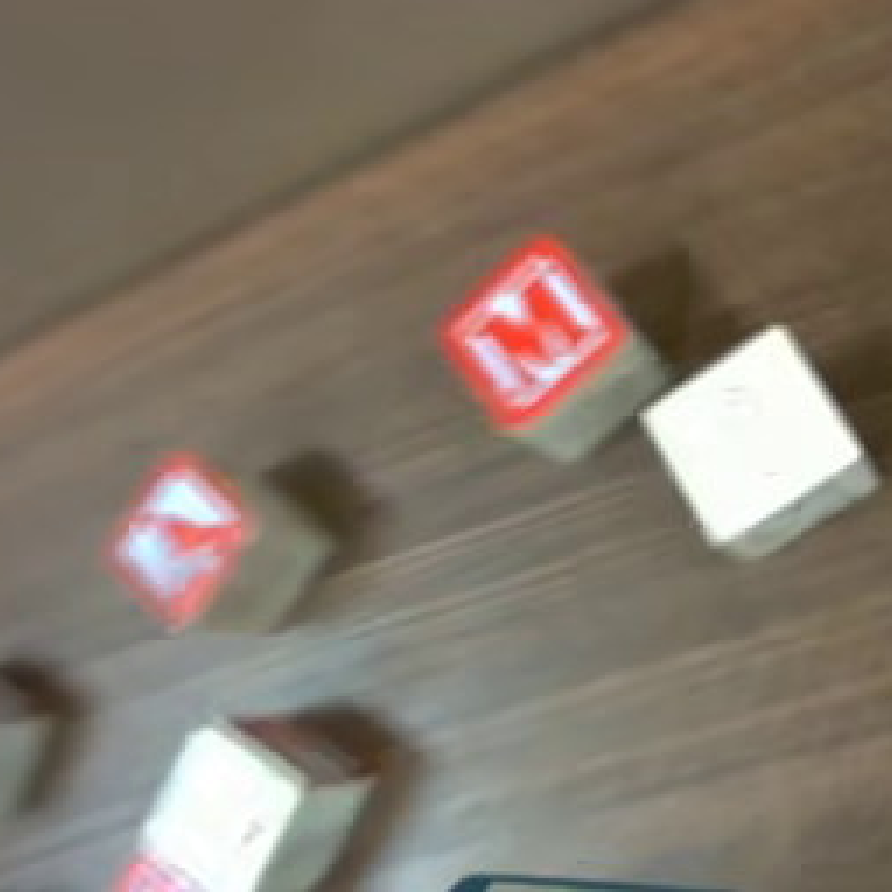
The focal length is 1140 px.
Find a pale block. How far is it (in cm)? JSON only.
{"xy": [753, 435], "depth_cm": 20.6}
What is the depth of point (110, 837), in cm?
29.3
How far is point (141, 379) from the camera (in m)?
0.300
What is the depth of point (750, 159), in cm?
24.4
